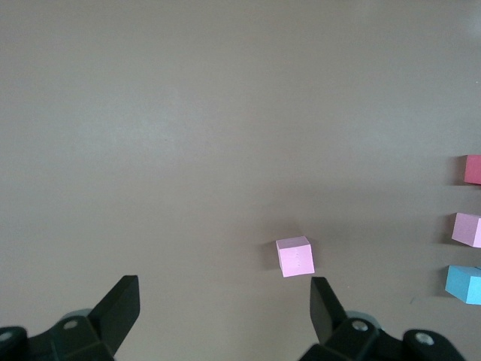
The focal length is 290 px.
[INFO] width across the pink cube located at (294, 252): 6.3 cm
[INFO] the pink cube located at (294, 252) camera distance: 57.7 cm
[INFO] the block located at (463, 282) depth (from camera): 60.6 cm
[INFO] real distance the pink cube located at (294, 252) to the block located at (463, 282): 36.8 cm
